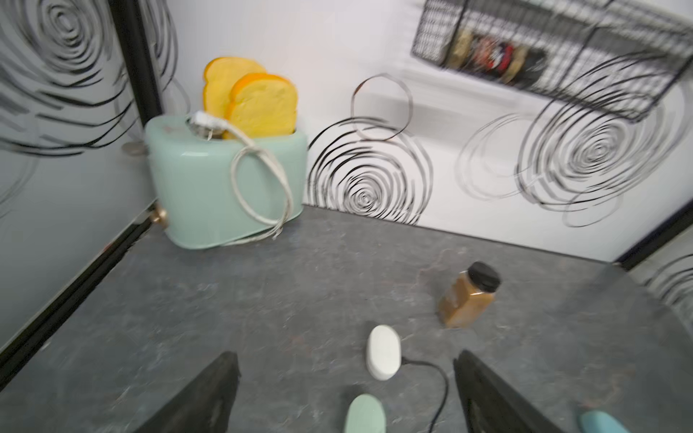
Operator: Check the photo: how much farther is point column 630, row 73 than point column 77, row 284?
Robot: Around 9.4 centimeters
Operator: Need depth of point column 327, row 314 from the camera.
Robot: Around 35.7 centimeters
Operator: Would you say point column 414, row 182 or point column 153, row 296 is farther from the camera?
Robot: Point column 414, row 182
Operator: Distance of point column 479, row 376 from the lens?
Robot: Around 7.7 centimeters
Operator: Where along the depth axis is point column 340, row 87, counting from the camera?
Robot: Around 45.4 centimeters
